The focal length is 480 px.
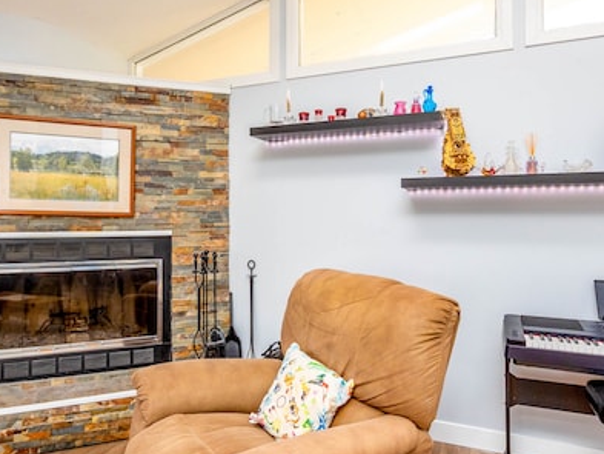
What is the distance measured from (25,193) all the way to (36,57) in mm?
1060

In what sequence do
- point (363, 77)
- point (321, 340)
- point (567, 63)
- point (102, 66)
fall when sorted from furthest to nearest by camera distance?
point (102, 66)
point (363, 77)
point (567, 63)
point (321, 340)

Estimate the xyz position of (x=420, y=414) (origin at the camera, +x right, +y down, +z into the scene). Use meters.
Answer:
(0.40, 0.63, 1.64)

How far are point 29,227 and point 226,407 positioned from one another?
169 cm

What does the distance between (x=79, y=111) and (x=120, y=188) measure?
0.52 meters

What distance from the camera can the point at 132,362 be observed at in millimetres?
3049

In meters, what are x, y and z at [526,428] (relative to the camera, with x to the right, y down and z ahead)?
(1.19, 1.07, 2.58)

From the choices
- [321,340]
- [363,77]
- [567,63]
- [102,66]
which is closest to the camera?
[321,340]

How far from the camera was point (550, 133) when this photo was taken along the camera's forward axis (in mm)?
2543

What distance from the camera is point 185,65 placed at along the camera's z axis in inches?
147

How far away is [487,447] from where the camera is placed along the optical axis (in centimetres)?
266

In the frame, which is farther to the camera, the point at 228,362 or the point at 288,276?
the point at 288,276

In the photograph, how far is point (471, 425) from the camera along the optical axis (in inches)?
107

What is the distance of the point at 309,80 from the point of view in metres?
3.14

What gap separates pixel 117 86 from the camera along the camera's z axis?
3.04 metres

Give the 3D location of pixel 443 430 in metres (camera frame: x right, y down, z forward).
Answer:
(0.81, 1.16, 2.77)

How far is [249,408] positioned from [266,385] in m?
0.12

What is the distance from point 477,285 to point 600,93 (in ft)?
3.82

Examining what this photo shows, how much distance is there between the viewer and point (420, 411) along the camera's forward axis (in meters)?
1.63

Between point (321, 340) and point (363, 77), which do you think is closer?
point (321, 340)

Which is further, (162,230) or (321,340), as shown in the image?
(162,230)

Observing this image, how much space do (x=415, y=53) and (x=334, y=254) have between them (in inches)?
51.3

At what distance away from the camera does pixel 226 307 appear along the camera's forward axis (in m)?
3.35
